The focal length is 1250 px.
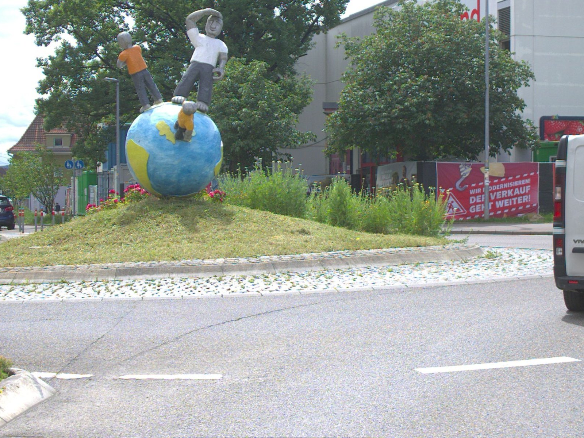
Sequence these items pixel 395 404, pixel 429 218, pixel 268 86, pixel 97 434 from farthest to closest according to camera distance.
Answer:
pixel 268 86 → pixel 429 218 → pixel 395 404 → pixel 97 434

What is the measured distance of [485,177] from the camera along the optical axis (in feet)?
135

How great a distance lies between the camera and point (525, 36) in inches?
1911

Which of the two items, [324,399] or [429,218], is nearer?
[324,399]

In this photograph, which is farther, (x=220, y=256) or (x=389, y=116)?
(x=389, y=116)

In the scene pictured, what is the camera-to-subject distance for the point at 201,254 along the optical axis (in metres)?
19.1

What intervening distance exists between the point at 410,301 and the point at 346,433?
729 cm

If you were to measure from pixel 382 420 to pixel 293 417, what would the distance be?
61 cm

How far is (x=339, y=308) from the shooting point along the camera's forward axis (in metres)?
14.3

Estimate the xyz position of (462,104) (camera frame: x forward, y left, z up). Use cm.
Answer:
(4023, -547, 365)

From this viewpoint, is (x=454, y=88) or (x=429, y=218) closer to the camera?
(x=429, y=218)

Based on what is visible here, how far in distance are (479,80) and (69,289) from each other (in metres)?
25.5

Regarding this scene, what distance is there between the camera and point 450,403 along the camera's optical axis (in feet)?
28.0

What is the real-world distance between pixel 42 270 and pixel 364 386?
10128 millimetres

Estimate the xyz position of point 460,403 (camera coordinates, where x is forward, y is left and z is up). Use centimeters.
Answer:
(854, -114, -125)

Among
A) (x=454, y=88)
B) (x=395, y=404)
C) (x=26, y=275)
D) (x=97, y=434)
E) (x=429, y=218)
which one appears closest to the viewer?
(x=97, y=434)

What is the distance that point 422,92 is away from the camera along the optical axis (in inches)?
1581

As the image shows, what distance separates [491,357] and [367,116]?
3106cm

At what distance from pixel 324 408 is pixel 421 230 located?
16771 millimetres

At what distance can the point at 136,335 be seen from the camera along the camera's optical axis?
12185 mm

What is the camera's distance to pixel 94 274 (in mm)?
18014

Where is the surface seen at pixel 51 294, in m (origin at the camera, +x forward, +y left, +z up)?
(16.53, 3.19, -0.99)

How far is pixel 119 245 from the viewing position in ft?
67.7
